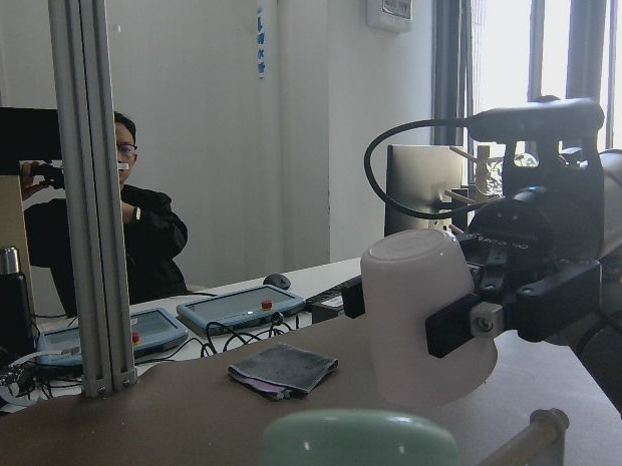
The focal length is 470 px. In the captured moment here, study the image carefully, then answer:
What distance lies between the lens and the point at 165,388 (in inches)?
25.78

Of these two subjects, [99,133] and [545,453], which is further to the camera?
[99,133]

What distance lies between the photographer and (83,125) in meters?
0.585

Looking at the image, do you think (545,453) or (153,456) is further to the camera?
(153,456)

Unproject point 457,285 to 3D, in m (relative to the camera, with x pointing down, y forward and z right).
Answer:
(0.028, 0.251, 0.079)

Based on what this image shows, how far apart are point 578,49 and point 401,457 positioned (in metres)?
2.920

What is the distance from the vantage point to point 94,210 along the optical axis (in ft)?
1.987

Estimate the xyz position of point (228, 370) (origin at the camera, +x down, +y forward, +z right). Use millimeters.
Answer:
(205, 697, -123)

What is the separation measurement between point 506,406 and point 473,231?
15.33 inches

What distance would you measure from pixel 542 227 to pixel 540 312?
0.066 m

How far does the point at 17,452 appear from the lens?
0.517 m

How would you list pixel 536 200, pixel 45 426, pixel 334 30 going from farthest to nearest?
pixel 334 30
pixel 45 426
pixel 536 200

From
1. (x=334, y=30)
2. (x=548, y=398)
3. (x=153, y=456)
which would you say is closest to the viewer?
(x=153, y=456)

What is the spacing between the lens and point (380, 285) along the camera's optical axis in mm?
255

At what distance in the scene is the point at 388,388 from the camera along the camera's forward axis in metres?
0.270

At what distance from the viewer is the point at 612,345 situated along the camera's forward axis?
0.341 meters

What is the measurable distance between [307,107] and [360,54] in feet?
1.332

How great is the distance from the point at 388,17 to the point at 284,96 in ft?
2.326

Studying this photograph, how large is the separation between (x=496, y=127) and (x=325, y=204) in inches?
85.09

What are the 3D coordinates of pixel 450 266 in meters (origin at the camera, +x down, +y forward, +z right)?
(0.018, 0.249, 0.075)

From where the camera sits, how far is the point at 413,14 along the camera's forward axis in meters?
2.700

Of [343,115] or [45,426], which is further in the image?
[343,115]

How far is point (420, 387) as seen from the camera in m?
0.257
